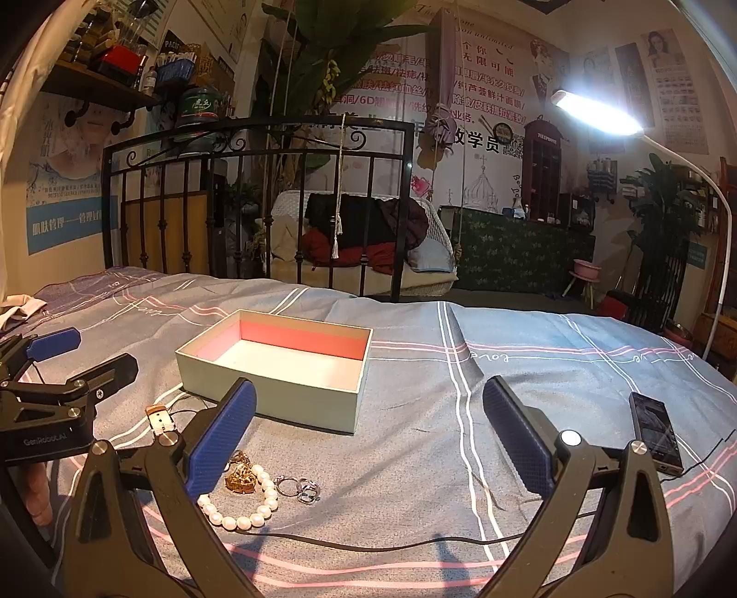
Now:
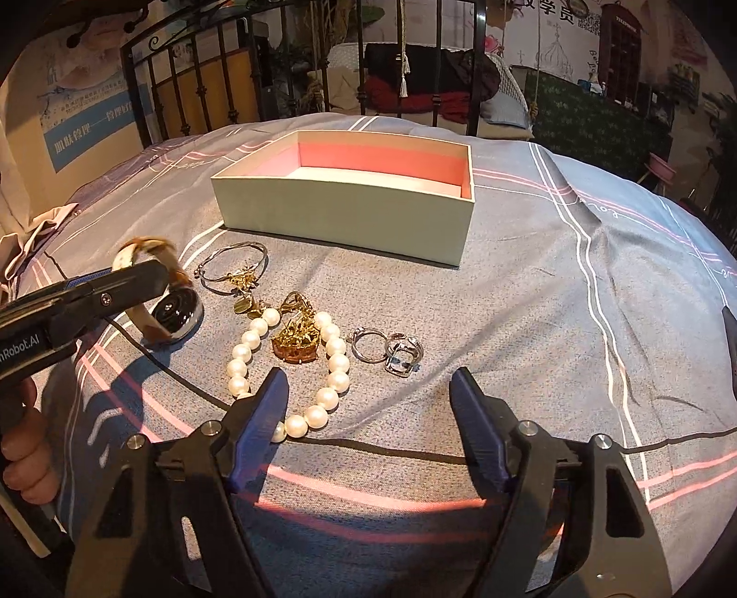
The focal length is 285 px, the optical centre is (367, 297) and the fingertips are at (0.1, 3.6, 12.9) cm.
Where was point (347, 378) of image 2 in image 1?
[276, 502]
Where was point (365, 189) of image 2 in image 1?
[286, 384]
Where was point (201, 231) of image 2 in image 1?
[166, 390]
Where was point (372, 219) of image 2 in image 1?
[290, 404]
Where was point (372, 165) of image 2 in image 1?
[297, 344]
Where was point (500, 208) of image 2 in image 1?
[396, 378]
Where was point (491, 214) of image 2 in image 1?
[388, 384]
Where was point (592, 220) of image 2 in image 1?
[477, 374]
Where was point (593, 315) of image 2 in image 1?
[463, 454]
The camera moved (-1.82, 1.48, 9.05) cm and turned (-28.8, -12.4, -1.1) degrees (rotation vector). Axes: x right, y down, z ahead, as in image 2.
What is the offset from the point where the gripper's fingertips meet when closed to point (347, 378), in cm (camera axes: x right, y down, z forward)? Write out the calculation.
Same point in image 1: (276, 502)
Lens distortion: too large to triangulate
Estimated depth: about 12.0 cm
Right of the camera = (x - centre x) * depth / focal length = (347 - 367) * 12.0 / 285 = -0.8 cm
Down from the camera = (y - centre y) * depth / focal length = (378 - 297) * 12.0 / 285 = 3.4 cm
From the fingertips = (right, down, depth) - fingertips = (-0.8, 3.4, 12.0) - (0.1, 3.6, 12.9) = (-0.9, -0.2, -0.9) cm
Between the fingers? yes
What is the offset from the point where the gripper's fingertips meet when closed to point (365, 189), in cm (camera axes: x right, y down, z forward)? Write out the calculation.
Same point in image 1: (286, 384)
Lens distortion: too large to triangulate
Estimated depth: about 16.4 cm
Right of the camera: about -0.1 cm
Down from the camera: about -6.6 cm
From the fingertips = (right, down, depth) - fingertips = (-0.1, -6.6, 16.4) - (0.1, 3.6, 12.9) = (-0.2, -10.2, 3.5) cm
Between the fingers? no
